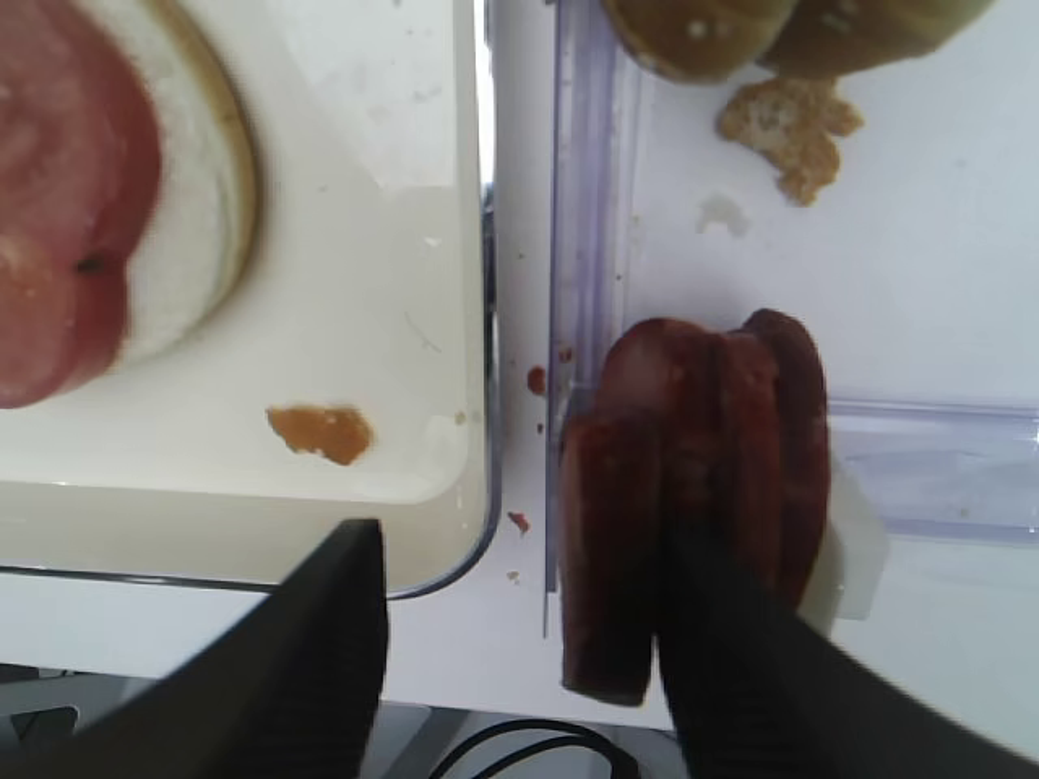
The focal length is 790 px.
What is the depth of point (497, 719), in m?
0.384
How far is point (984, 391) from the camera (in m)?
0.176
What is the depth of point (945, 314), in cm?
17.0
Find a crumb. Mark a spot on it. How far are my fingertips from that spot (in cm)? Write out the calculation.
Where the fingertips would meet: pixel (522, 584), depth ~ 11.9 cm
Crumb: pixel (781, 117), depth ~ 15.7 cm
Forward = object depth - fingertip depth = 15.7 - 11.9 = 3.8 cm
Right of the fingertips ~ 5.1 cm
Down from the fingertips ~ -8.2 cm
Straight-line distance = sqrt(forward**2 + right**2 + down**2) = sqrt(3.8**2 + 5.1**2 + (-8.2)**2) = 10.4 cm
